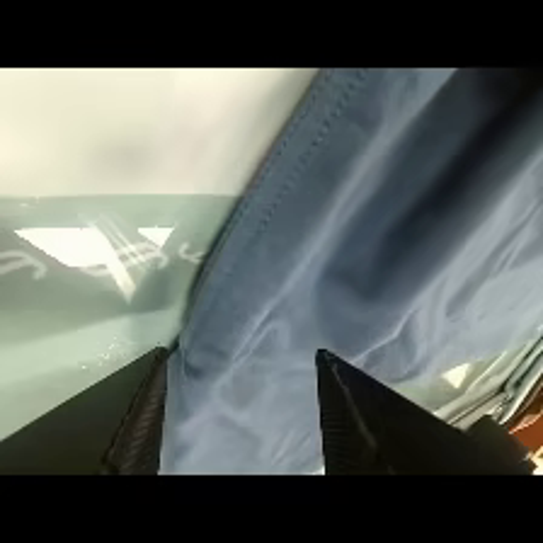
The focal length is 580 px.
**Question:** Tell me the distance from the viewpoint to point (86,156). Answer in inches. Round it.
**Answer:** 5 in

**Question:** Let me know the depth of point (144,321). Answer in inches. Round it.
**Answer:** 7 in

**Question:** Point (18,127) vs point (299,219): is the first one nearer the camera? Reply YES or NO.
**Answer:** YES

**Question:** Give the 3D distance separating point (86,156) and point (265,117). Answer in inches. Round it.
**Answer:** 2 in

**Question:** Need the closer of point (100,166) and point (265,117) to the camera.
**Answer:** point (100,166)

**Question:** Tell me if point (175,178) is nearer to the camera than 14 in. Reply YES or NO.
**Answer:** YES

